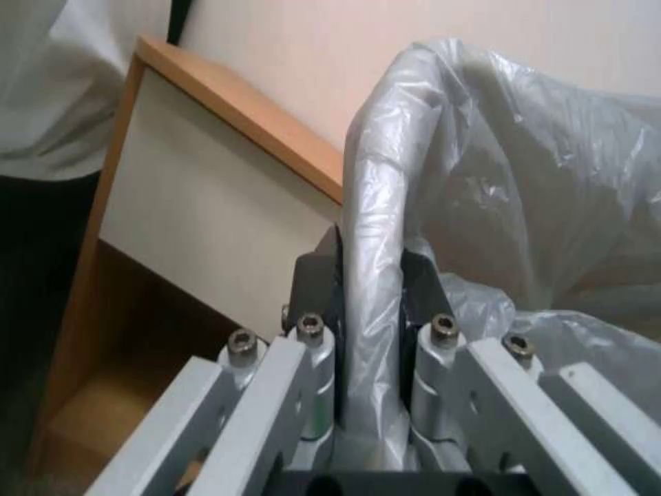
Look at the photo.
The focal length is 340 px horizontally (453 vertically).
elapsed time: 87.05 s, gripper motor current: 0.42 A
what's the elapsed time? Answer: Elapsed time is 87.05 s.
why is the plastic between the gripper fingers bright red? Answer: It isn't red, it's a translucent whitish-grey plastic.
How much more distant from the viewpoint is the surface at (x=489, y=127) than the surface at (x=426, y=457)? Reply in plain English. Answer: 5.7cm more distance.
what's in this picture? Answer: A gripper with metal linkages is pinching the edge of a translucent plastic bag or liner, with a wood-edged cabinet with a pale panel behind it on the left and a plain light surface in the background.
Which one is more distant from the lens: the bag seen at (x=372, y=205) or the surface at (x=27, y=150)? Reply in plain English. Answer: Farther: the surface at (x=27, y=150)
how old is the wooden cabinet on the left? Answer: Can't tell its age from a photo.
